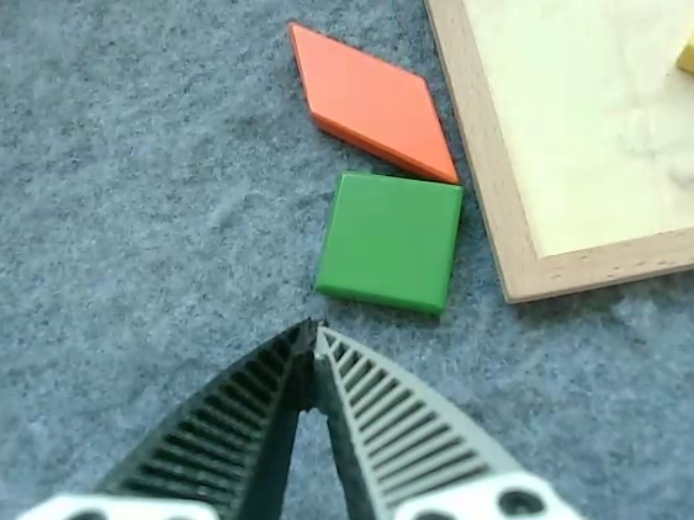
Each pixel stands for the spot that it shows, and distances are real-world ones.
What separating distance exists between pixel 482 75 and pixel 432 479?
0.12m

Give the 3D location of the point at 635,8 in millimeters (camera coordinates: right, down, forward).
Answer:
(86, -75, 165)

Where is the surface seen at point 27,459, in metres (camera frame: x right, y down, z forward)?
(-0.092, 0.057, 0.161)

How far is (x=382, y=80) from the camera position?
16.4 centimetres

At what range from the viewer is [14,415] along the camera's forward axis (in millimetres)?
165

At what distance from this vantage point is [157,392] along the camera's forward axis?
0.16m

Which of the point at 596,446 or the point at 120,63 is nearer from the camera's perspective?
the point at 596,446

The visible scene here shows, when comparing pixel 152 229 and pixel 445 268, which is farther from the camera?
pixel 152 229

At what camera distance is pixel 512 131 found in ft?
0.53

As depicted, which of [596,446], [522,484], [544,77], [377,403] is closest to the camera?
[522,484]

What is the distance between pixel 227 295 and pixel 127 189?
0.05 meters

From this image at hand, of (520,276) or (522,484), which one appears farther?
(520,276)

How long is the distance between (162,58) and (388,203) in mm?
100

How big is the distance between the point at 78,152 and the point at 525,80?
0.14 meters

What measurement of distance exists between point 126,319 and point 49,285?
0.03 meters

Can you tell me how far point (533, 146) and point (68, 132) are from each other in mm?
151

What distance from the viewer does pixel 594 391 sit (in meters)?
0.14

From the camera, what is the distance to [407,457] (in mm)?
86

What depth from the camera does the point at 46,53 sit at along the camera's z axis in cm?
19.9

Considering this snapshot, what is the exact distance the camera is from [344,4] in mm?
184

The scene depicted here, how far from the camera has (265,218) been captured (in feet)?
0.55

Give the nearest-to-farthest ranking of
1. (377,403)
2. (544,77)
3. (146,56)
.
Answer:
1. (377,403)
2. (544,77)
3. (146,56)

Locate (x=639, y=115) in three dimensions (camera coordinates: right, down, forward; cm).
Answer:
(8.2, -4.1, 15.7)
